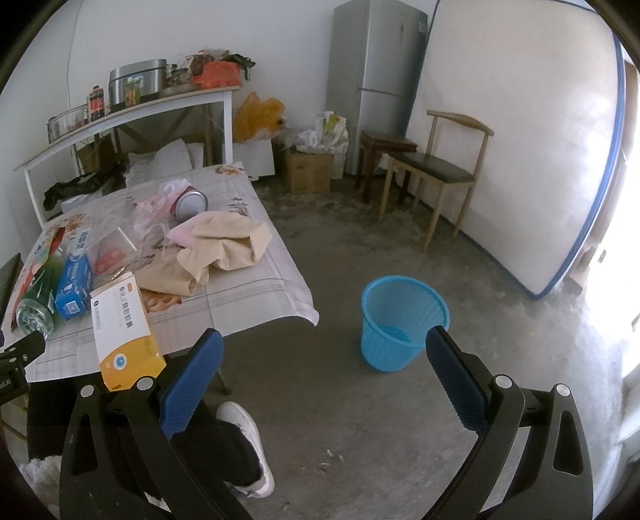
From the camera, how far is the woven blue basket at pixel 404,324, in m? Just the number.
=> 0.774
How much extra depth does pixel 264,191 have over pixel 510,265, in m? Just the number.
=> 0.505
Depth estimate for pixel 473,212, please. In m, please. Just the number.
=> 1.297
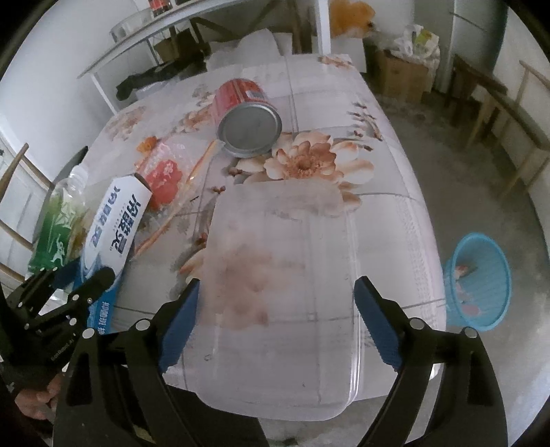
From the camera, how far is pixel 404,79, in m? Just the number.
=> 0.905
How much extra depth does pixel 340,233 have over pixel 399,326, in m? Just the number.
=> 0.094
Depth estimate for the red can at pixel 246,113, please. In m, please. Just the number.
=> 0.172
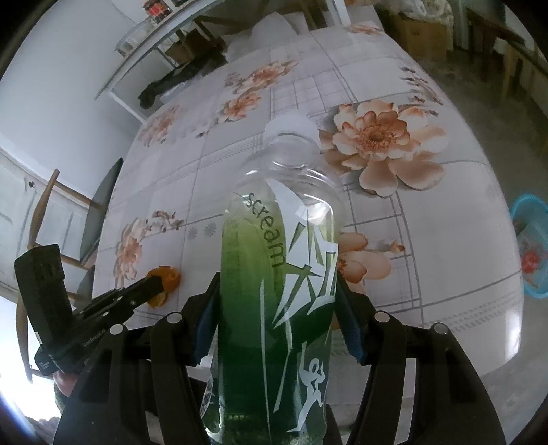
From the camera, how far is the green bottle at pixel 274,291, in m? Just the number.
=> 0.081
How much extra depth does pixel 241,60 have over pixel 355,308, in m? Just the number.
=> 0.295
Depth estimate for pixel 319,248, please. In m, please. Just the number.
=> 0.092
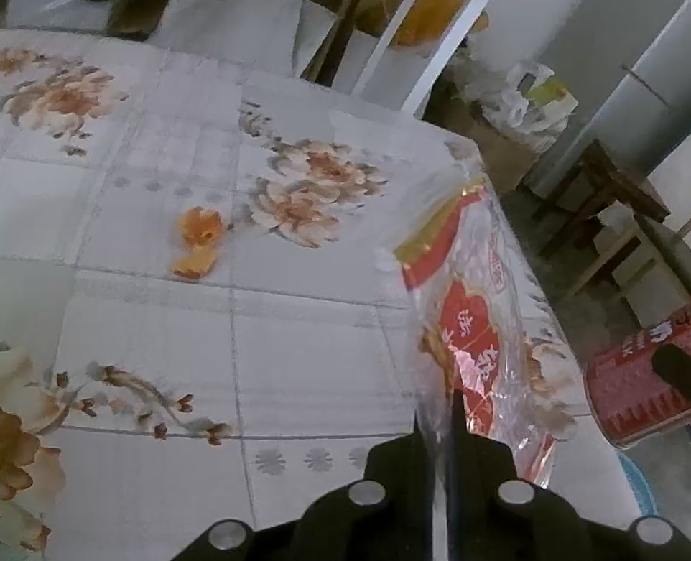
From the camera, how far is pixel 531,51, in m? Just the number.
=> 1.896
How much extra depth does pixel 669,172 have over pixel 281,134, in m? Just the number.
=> 1.079
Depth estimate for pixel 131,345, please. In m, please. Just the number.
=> 0.215
